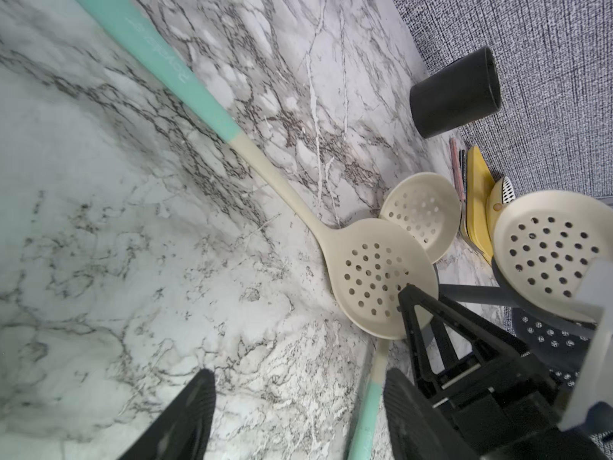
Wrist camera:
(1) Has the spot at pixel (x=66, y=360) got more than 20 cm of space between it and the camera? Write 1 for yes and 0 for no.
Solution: 0
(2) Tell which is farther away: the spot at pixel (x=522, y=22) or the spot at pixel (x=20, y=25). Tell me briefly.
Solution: I think the spot at pixel (x=522, y=22).
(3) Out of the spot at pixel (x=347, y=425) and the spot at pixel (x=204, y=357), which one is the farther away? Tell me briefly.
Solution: I'd go with the spot at pixel (x=347, y=425).
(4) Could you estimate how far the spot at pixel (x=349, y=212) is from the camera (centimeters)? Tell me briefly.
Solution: Depth: 25.6 cm.
